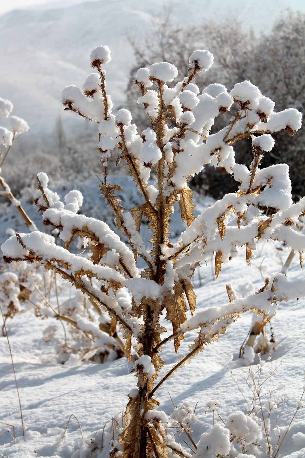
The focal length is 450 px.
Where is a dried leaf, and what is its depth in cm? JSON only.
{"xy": [176, 311], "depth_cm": 72.9}
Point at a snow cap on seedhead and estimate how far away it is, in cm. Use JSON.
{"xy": [163, 71], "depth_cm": 67.0}
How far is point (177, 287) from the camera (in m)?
0.741
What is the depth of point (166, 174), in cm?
74.9
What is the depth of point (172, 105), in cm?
71.6
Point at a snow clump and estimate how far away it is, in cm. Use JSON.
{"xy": [243, 427], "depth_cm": 78.0}
